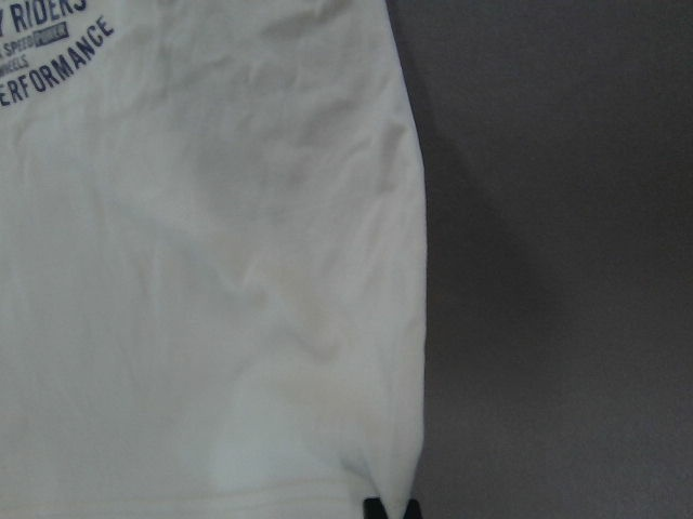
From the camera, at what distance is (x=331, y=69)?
20.8cm

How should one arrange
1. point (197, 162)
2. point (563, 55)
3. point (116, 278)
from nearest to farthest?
1. point (563, 55)
2. point (197, 162)
3. point (116, 278)

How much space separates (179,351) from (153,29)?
151 mm

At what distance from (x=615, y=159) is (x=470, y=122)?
0.187ft

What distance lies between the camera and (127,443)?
0.874 feet

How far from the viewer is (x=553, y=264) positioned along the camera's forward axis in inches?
8.03

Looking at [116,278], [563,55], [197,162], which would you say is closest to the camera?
[563,55]

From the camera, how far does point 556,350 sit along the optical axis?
0.210 metres

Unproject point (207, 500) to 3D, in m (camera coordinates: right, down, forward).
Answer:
(-0.071, 0.122, 0.252)

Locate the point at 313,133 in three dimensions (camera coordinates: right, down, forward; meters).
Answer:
(-0.015, -0.053, 0.215)

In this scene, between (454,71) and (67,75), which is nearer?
(454,71)

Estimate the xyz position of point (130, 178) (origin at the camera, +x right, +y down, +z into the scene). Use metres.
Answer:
(-0.103, -0.037, 0.236)

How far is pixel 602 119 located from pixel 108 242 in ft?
0.744

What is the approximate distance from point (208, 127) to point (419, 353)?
5.35 inches

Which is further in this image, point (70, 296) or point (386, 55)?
point (70, 296)

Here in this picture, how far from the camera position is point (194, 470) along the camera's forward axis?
0.256 meters

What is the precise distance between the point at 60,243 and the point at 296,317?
131mm

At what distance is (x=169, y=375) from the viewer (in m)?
0.252

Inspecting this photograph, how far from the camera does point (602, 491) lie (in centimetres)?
21.7

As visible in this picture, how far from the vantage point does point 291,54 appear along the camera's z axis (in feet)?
0.689

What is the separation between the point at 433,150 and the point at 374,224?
39 millimetres

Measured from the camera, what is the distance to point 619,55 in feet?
0.609

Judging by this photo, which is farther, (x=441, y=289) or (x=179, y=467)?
(x=179, y=467)
